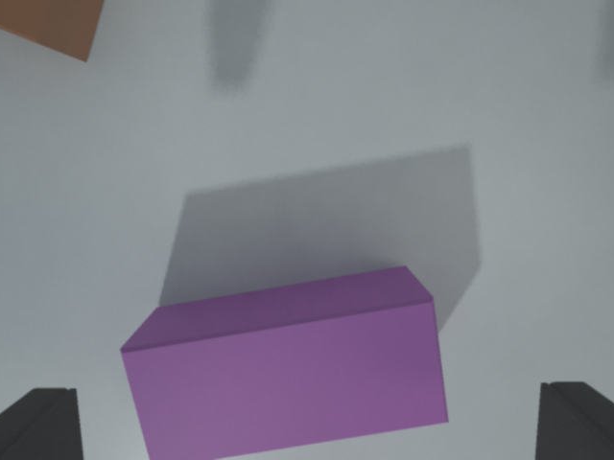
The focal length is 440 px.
How far off is the block near [287, 367] from whoever took this picture (inches)? Just the number.
Answer:
5.5
i need the depth for the surface at [272, 111]
(Unit: inches) Just the number.
Answer:
6.5
What's the 3D distance the surface at [75, 139] to the block near [287, 367] (inches)? Just the number.
Answer:
4.5
Between the surface at [48, 11] and the surface at [143, 285], which is further from where the shot was taken?
Answer:
surface at [143, 285]
What distance separates the surface at [11, 16] from the camera (inches)? Just the number.
Answer:
5.0
the depth at the surface at [115, 187] (inches)? Just the number.
Answer:
6.6
What's the depth of the surface at [75, 139] in this frame (inches)? Just the number.
Answer:
6.5
Judging from the image, how far is the surface at [48, 11] from the surface at [272, 111] (inches)? Just the number.
Answer:
3.0
